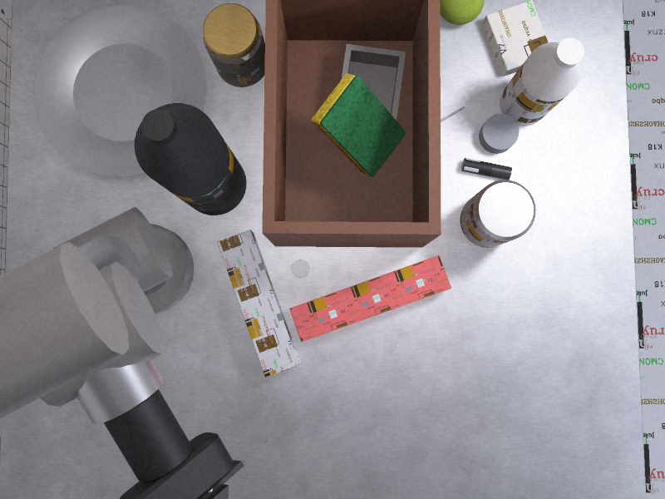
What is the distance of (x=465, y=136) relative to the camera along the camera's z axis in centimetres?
97.6

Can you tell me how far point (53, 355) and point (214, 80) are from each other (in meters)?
0.596

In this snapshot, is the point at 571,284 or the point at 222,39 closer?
the point at 222,39

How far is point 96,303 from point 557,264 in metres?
0.656

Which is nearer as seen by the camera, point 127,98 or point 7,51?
point 127,98

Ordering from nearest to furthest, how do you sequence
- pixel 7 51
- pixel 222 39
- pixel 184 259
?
pixel 222 39, pixel 184 259, pixel 7 51

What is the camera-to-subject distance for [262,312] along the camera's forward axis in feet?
3.014

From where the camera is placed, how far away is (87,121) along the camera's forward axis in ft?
3.201

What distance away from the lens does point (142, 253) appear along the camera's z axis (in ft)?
2.502

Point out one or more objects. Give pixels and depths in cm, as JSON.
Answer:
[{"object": "box", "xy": [258, 303], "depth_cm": 92.0}, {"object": "can", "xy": [498, 214], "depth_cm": 85.6}]

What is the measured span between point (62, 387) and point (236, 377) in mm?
378

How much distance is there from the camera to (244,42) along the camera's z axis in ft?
2.841

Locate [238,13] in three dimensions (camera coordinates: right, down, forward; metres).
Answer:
(-0.114, -0.288, 0.869)

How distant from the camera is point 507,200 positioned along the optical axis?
2.812 feet

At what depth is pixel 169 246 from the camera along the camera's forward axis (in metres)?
0.930

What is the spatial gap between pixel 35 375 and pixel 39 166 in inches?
22.54

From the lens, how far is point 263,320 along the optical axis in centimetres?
91.8

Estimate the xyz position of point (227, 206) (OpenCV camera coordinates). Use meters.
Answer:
(-0.138, -0.056, 0.932)
